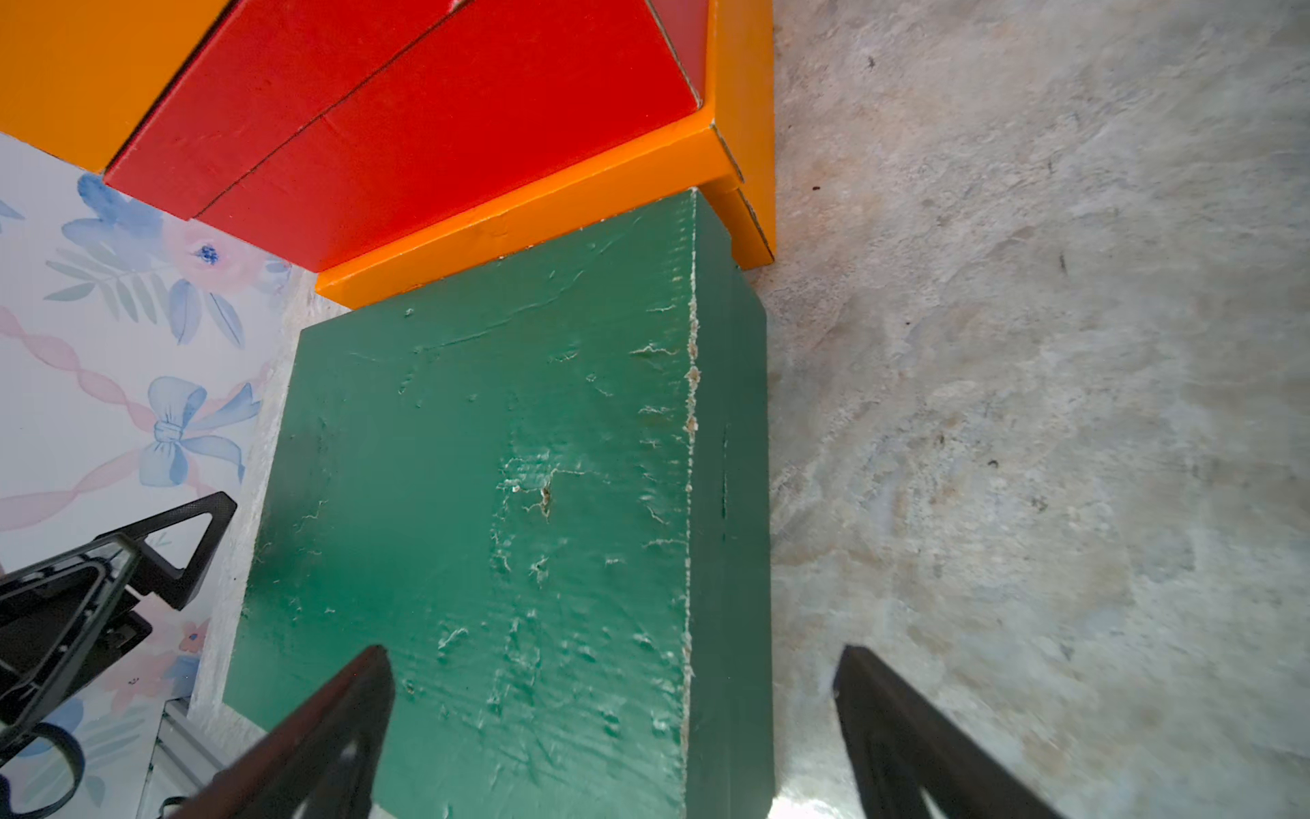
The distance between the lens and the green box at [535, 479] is 0.20 metres.
